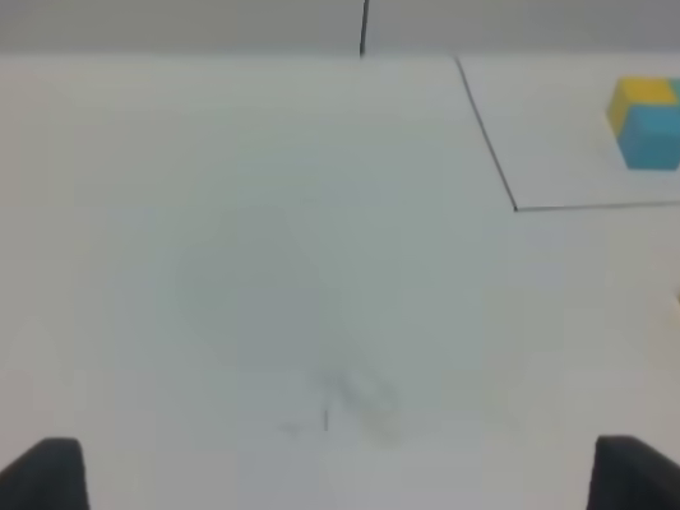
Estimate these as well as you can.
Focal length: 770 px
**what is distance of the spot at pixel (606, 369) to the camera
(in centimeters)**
Close to 49 cm.

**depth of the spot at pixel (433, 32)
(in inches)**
29 in.

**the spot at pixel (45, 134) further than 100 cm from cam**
no

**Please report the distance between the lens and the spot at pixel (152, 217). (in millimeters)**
The depth is 561 mm.

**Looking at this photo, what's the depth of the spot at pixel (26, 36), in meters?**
Looks like 0.72 m.

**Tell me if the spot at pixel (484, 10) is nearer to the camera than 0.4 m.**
no

